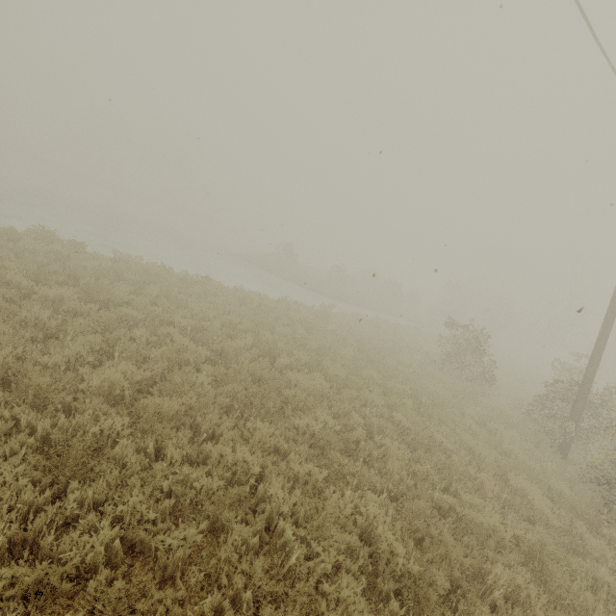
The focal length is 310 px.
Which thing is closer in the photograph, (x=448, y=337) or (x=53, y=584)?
(x=53, y=584)

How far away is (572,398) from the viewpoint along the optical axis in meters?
10.5

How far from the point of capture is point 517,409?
12.3 metres

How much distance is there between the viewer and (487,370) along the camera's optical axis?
46.0ft

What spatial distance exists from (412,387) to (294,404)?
17.4 ft

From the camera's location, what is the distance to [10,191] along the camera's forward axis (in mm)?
20578

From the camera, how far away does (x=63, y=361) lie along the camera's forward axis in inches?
225

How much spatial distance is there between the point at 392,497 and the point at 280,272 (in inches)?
922

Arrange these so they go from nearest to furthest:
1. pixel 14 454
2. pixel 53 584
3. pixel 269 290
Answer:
1. pixel 53 584
2. pixel 14 454
3. pixel 269 290

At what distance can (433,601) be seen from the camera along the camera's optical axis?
351 centimetres

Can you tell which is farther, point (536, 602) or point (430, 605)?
point (536, 602)

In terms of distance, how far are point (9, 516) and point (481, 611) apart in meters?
5.73

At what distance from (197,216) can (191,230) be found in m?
27.7

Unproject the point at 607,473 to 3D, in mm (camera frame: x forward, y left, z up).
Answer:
(7980, -7768, -4277)

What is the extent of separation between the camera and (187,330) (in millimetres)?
9086

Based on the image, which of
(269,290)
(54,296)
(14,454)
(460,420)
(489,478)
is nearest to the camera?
(14,454)

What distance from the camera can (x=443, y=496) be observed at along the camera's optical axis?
19.1ft

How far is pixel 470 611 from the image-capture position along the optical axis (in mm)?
3918

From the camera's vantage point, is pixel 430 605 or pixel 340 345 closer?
pixel 430 605
